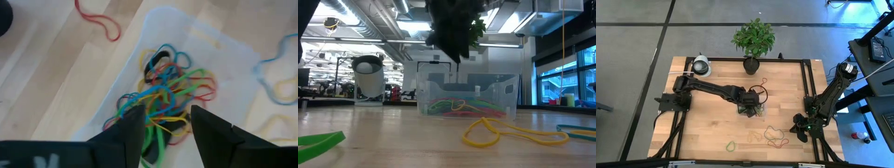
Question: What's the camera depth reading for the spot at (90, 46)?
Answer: 0.240 metres.

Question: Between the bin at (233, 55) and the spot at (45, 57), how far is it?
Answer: 0.301 metres.

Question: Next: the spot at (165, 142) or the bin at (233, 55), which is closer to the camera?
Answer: The spot at (165, 142).

